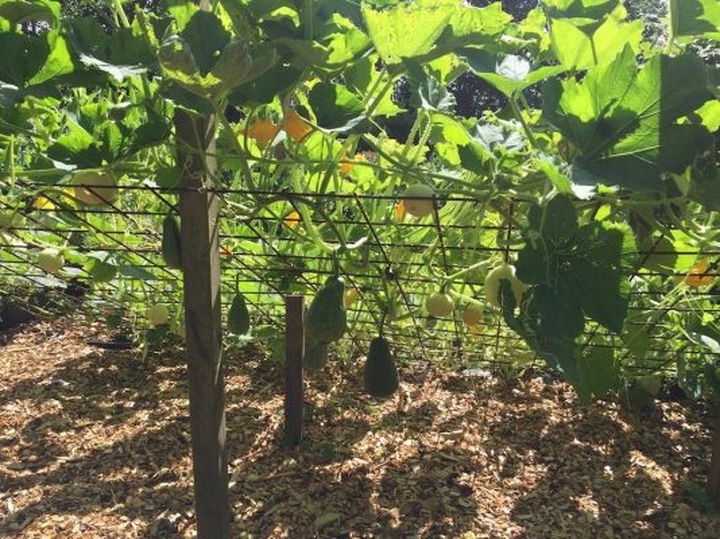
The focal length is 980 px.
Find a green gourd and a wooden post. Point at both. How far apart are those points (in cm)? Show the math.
Green gourd: pixel (328, 313), depth ≈ 236.0 cm
Wooden post: pixel (204, 324), depth ≈ 228.6 cm
Difference across the image ≈ 28.7 cm
Depth difference = 236.0 - 228.6 = 7.4 cm
Distance = √(difference across the image² + depth difference²) = √(28.7² + 7.4²) = 29.6 cm
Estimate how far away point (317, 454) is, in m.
3.43
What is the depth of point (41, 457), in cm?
349.1
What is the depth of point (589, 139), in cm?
180.5
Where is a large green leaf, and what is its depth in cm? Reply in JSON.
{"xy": [631, 119], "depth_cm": 177.9}
